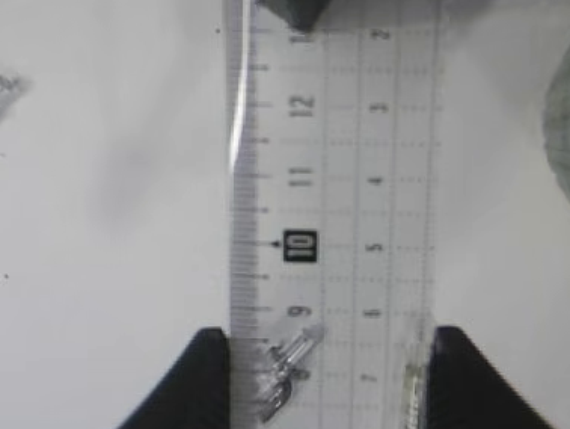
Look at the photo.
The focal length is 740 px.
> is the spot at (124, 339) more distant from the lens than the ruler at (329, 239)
Yep
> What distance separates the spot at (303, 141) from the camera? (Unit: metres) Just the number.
0.110
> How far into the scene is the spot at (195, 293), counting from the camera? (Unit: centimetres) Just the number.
25.0
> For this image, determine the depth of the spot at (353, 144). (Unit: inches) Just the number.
4.3
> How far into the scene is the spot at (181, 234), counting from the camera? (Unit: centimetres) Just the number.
24.8
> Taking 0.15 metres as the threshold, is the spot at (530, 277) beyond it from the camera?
Yep
